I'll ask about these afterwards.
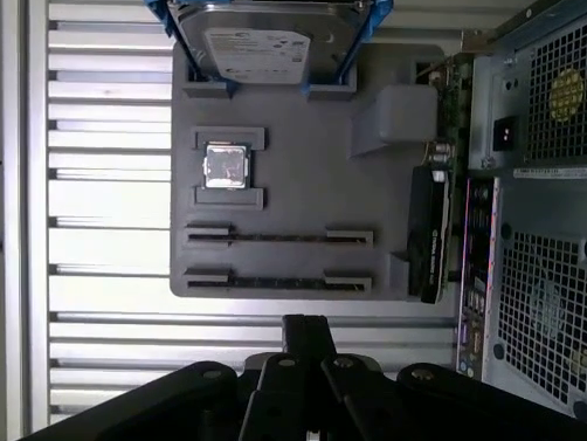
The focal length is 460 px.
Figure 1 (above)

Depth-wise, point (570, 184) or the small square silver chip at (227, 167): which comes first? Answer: point (570, 184)
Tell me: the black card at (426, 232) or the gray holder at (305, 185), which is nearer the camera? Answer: black card
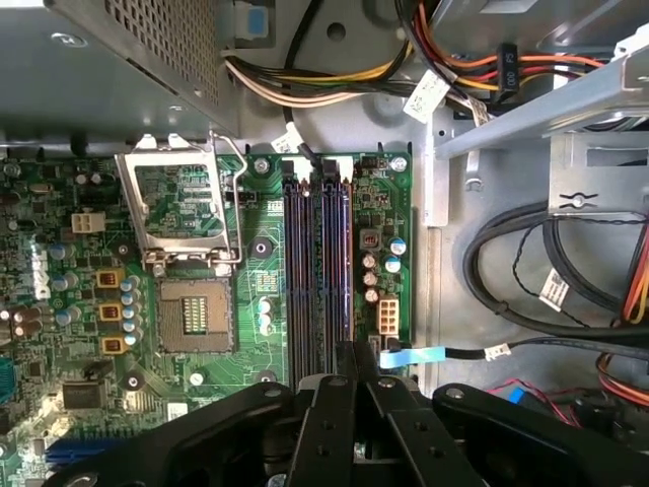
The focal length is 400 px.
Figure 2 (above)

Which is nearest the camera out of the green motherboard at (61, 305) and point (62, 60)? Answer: point (62, 60)
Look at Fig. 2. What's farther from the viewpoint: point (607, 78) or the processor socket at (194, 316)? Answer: processor socket at (194, 316)
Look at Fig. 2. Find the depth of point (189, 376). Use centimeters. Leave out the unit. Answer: 22.5
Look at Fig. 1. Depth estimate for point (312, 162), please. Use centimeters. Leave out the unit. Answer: 36.7
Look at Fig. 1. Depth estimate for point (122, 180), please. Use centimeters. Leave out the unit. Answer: 36.7
